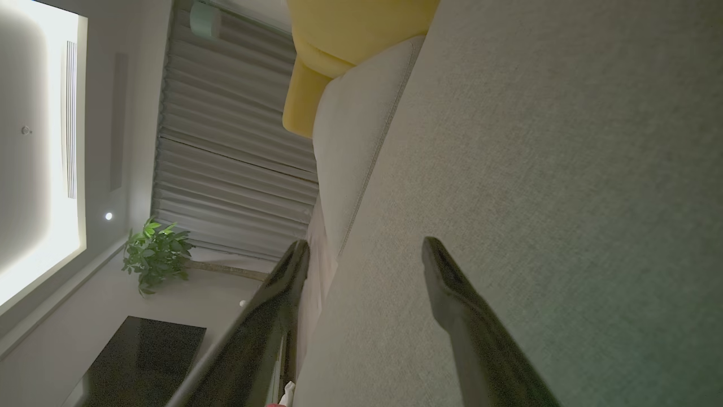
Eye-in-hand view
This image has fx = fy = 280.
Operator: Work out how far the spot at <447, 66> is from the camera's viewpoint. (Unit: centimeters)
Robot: 26.0 cm.
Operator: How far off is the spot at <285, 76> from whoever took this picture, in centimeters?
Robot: 334.9 cm.
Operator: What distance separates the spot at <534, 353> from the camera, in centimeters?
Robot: 12.7 cm.
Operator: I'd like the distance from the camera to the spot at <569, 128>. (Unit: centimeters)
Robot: 13.2 cm.
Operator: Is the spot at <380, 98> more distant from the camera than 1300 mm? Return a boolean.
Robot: False
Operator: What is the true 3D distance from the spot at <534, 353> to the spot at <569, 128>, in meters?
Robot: 0.108 m.
